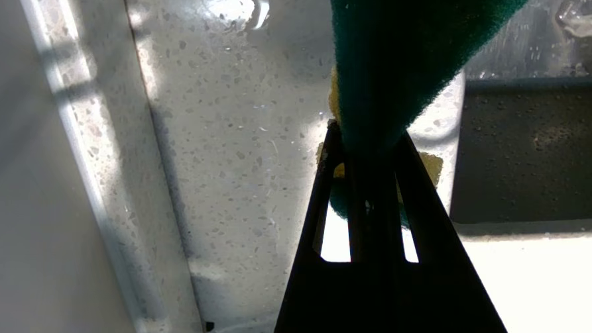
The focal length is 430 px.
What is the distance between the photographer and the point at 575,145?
33.2 centimetres

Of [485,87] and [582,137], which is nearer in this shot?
[582,137]

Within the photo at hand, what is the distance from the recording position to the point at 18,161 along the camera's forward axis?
15.0 centimetres

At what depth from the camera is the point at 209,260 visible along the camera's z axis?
269 mm

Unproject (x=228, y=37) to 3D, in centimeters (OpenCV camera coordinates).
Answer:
(-3.1, -6.0, 20.0)

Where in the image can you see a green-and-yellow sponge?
[419, 2]

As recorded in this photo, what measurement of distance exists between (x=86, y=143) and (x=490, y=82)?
0.379 meters

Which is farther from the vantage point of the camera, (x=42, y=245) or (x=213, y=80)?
(x=213, y=80)

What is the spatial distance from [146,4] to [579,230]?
0.271 metres

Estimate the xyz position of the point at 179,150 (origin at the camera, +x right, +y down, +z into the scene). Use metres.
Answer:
(-0.060, -0.009, 0.231)

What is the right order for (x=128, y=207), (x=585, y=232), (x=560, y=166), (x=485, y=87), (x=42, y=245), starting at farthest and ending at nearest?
1. (x=485, y=87)
2. (x=560, y=166)
3. (x=585, y=232)
4. (x=128, y=207)
5. (x=42, y=245)

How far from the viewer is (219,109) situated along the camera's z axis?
219 millimetres

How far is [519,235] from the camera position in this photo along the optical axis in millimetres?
253

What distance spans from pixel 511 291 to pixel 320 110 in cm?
17.6

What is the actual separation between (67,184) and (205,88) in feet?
0.242

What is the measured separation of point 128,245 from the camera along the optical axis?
0.209m

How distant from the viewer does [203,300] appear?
0.287m

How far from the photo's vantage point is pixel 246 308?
289 millimetres
